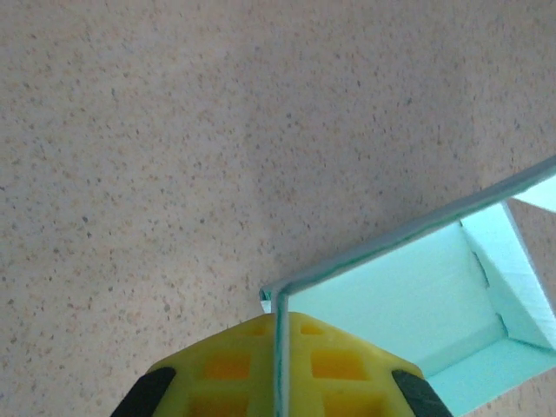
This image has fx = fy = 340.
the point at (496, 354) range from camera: 21.7 cm
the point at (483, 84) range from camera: 31.0 cm
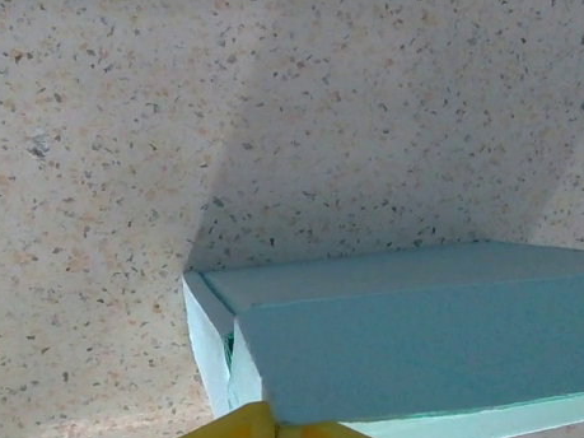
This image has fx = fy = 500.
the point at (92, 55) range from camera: 18.8 cm
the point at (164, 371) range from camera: 21.1 cm
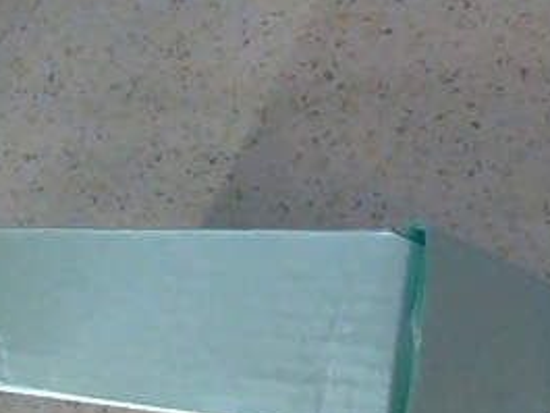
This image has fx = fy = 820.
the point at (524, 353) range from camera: 20.5 cm
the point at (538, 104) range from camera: 25.4 cm
